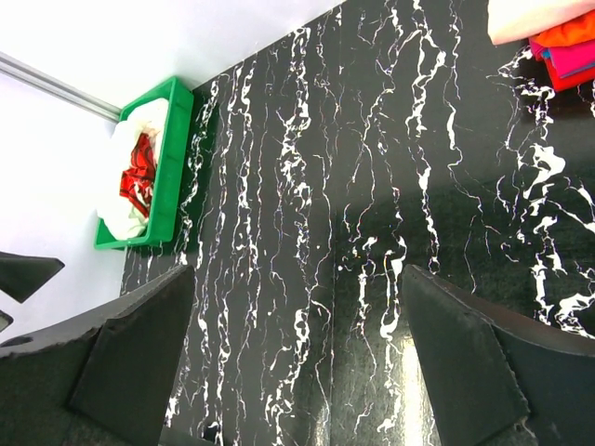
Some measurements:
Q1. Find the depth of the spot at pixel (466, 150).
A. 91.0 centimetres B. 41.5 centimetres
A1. B.

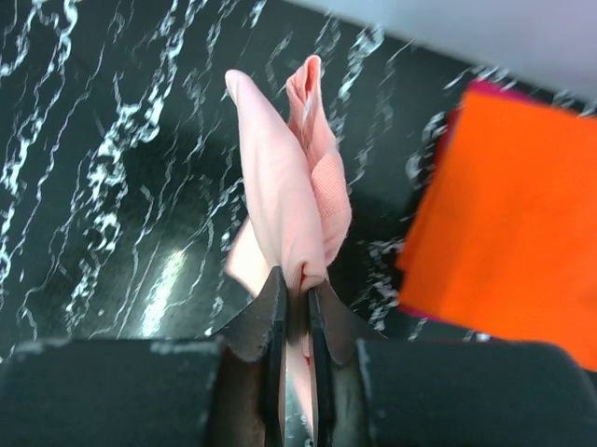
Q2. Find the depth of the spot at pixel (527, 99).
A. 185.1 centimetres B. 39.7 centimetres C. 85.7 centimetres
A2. B.

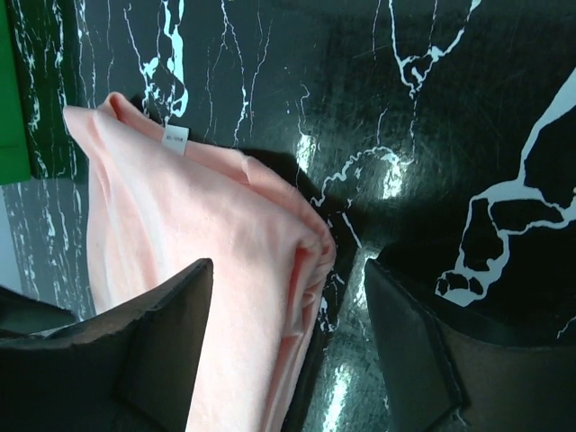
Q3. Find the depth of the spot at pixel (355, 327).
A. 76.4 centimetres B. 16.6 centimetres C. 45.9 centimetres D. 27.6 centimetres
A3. B.

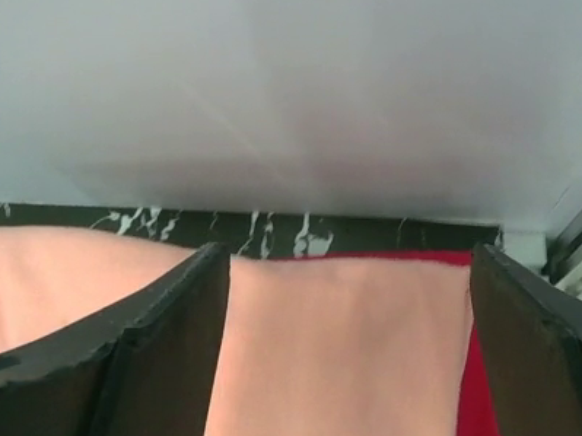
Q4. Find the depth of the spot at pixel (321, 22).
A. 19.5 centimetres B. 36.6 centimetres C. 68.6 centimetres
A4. A.

